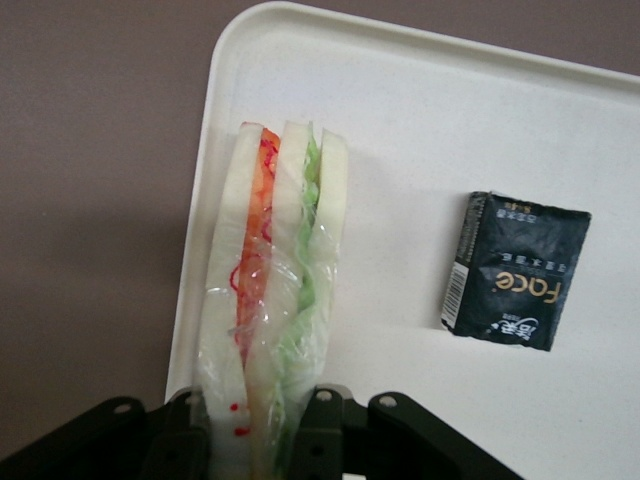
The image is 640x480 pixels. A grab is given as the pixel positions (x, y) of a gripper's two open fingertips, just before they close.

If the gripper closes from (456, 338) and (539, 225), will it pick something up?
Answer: No

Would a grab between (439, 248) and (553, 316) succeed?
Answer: Yes

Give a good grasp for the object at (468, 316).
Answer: [[425, 249], [574, 292]]

